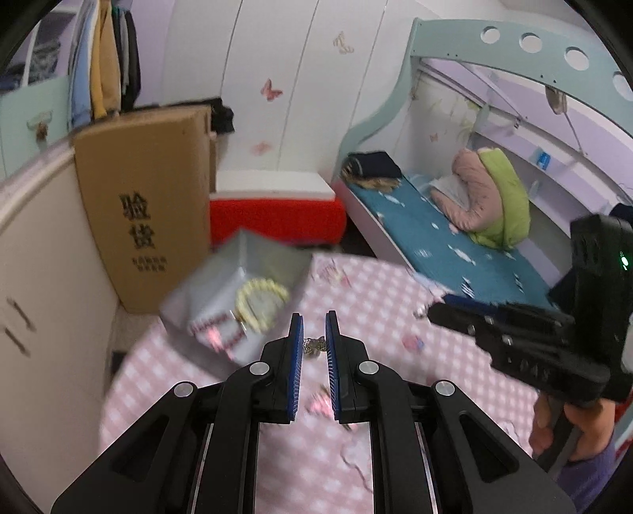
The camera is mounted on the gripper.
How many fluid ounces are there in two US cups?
There are 16 US fluid ounces in two US cups.

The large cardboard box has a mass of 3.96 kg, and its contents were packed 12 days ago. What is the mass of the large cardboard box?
The mass of the large cardboard box is 3.96 kg.

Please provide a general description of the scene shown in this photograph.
The photograph shows a bedroom in which a black gripper holds a small item above a table with a pink and white checked covering. A grey open container holding beaded loops stands on the table, and a second black gripper device is held by a hand on the right. Behind the table are a bed with blue-green bedding, a large cardboard box and some hanging clothes.

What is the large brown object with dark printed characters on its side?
A cardboard box

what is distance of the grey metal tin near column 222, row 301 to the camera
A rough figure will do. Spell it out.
twenty-seven centimetres

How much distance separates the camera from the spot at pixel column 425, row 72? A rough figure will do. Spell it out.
one hundred twelve centimetres

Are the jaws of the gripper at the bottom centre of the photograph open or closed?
Nearly closed

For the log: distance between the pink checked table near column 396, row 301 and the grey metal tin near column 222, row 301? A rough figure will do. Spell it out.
twenty-three centimetres

